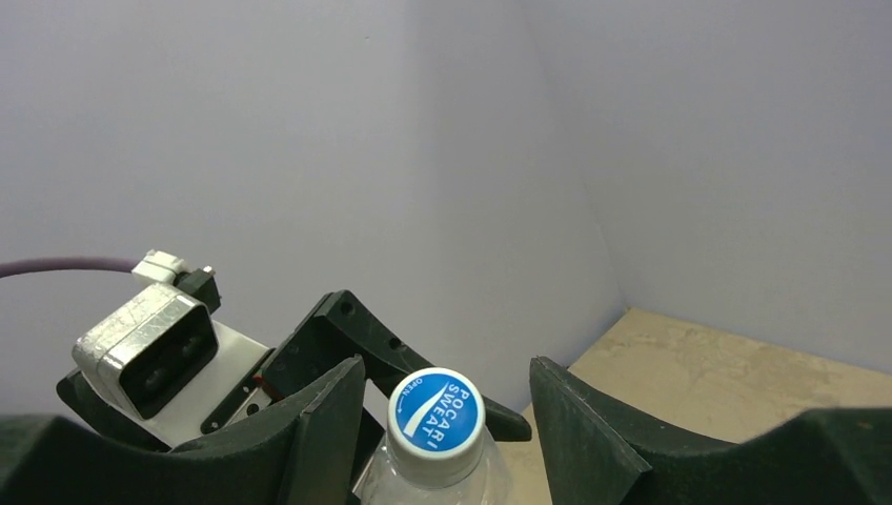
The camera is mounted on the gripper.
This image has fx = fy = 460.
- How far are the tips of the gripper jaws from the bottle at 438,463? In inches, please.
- roughly 1.1 inches
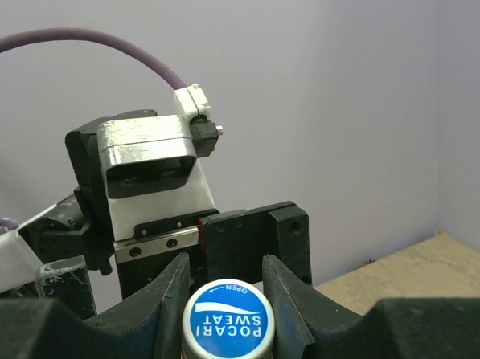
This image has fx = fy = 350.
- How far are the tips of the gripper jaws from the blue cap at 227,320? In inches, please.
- roughly 1.8 inches
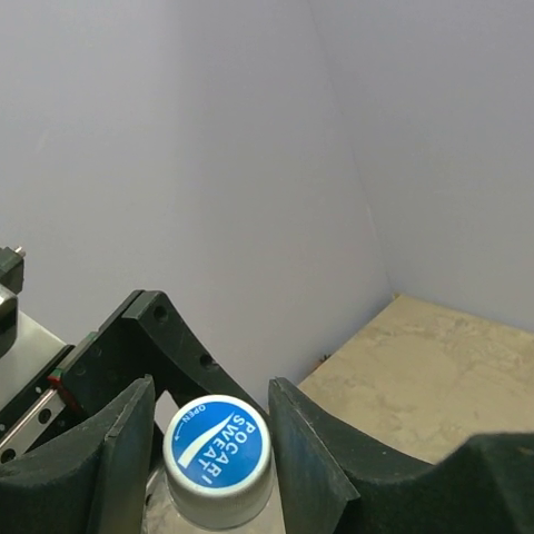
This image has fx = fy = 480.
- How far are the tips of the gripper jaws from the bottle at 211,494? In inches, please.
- roughly 1.4 inches
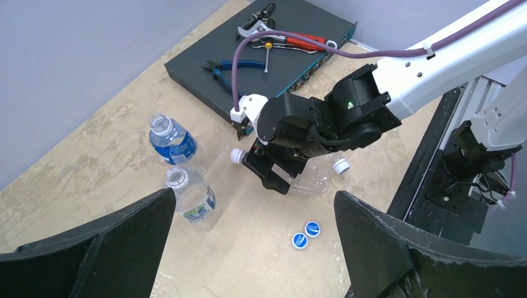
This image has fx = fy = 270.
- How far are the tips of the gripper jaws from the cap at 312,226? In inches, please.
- roughly 15.6 inches
